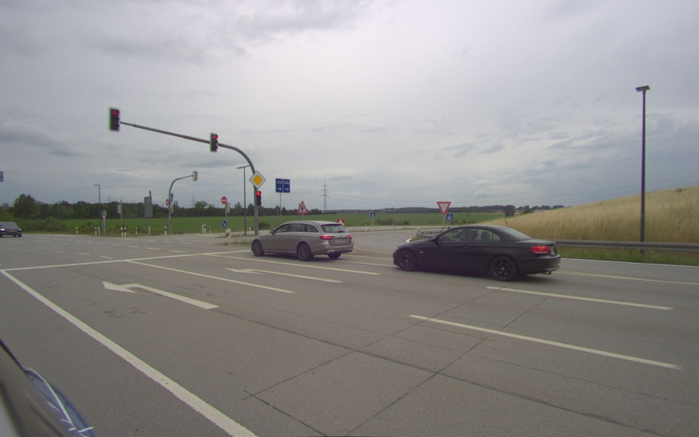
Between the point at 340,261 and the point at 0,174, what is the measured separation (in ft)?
142

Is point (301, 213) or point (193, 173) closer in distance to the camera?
point (301, 213)

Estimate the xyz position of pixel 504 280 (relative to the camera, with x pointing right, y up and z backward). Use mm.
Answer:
(3903, -1505, -8873)

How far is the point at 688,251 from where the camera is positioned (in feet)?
43.9

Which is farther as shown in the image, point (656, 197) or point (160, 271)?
point (656, 197)

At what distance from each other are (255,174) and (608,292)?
19.1 meters

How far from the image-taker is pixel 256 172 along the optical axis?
2264cm

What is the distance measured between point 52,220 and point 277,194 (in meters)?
68.1

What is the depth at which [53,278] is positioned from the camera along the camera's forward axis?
9.75 m

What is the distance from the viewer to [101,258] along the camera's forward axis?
15.4 meters

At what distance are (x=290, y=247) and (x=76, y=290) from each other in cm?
708

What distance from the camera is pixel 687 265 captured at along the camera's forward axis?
13036 mm

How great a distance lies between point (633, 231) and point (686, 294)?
14.1 m

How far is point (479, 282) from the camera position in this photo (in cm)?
891

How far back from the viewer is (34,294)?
24.8ft

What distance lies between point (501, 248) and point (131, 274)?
1011 centimetres

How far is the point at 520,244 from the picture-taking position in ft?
28.6

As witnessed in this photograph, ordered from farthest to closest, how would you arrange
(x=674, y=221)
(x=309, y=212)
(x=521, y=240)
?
(x=309, y=212) → (x=674, y=221) → (x=521, y=240)

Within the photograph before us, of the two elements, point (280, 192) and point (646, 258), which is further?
point (280, 192)

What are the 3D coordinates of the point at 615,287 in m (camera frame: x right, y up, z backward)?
(6.02, -1.51, -8.04)

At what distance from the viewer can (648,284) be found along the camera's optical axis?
28.0 ft

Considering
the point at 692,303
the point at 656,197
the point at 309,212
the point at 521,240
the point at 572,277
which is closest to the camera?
the point at 692,303

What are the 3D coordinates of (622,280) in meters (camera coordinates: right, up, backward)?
(6.87, -1.52, -8.96)
